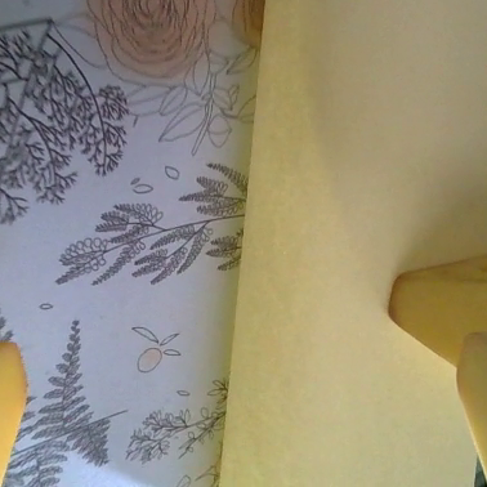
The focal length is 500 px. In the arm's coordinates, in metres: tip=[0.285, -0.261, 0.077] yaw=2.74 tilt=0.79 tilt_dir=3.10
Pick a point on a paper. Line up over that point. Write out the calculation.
Paper: at (374, 138)
Going straight down, the gripper lands at: (93, 277)
Error right in the image: about 0.067 m
Error up in the image: about 0.034 m
Image right, in the arm's axes = (cos(yaw), sin(yaw)) = (cos(2.74), sin(2.74)) = (-0.920, 0.391)
Image up, in the arm's axes = (-sin(yaw), cos(yaw)) = (-0.391, -0.920)
Move = error right * image right + error up * image up = 0.067 * (-0.920, 0.391) + 0.034 * (-0.391, -0.920) = (-0.075, -0.005) m
New position = tip + move = (0.285, -0.261) + (-0.075, -0.005) = (0.210, -0.266) m
Length of the move = sqrt((-0.075)^2 + (-0.005)^2) = 0.075 m
Lined up already (within 0.02 m)? 0.075 >= 0.02, so no
